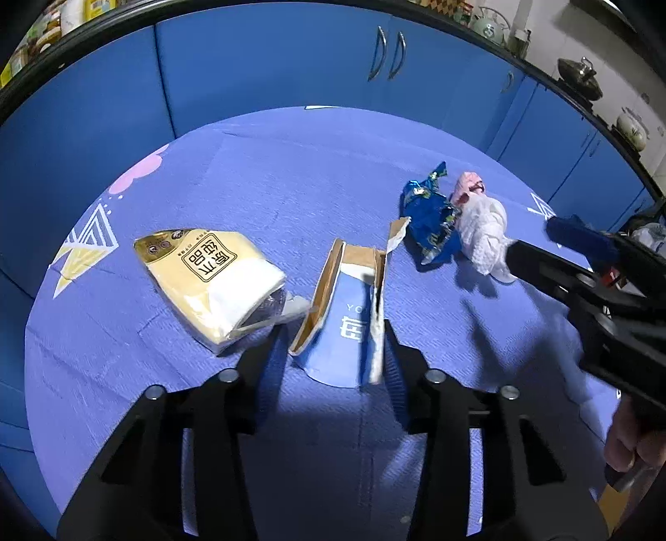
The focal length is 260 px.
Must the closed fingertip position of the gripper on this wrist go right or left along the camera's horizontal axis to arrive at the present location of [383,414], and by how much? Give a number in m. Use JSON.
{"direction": "right", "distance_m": 0.026}

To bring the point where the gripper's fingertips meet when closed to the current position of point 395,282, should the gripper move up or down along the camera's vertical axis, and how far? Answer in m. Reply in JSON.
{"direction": "up", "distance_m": 0.026}

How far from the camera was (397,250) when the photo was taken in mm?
167

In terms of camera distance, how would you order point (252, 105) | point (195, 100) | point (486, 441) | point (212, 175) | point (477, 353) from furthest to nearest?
point (252, 105), point (195, 100), point (212, 175), point (477, 353), point (486, 441)

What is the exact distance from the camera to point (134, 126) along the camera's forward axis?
0.660 feet

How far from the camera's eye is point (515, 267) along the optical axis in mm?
105

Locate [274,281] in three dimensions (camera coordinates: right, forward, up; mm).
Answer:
(-27, 117, -6)

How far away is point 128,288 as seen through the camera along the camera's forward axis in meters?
0.126

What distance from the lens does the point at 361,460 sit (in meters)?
0.098

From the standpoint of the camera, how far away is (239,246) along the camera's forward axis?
0.127 metres

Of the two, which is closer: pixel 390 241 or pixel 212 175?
pixel 390 241

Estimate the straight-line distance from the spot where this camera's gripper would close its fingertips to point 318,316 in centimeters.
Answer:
2.4

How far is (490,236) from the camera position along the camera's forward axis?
13.8 centimetres

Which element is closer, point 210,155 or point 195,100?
point 210,155

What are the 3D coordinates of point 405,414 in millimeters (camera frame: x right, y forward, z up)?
(23, 68, -46)

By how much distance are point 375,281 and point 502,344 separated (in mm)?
104

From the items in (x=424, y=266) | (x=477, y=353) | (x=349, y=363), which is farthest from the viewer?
(x=424, y=266)

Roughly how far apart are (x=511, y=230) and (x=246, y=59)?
1.191 ft

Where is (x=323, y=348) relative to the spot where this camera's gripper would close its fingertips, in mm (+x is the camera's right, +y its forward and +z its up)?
(-4, -17, -2)

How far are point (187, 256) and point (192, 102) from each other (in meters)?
0.255

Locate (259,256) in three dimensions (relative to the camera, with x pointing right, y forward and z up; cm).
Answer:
(-3.7, 12.6, 0.5)

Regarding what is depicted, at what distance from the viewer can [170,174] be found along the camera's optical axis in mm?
183

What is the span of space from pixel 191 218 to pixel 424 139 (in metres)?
0.259

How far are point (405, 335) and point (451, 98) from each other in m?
0.743

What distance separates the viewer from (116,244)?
0.141m

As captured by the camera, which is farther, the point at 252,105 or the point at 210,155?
the point at 252,105

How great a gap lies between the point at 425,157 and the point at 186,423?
11.10 inches
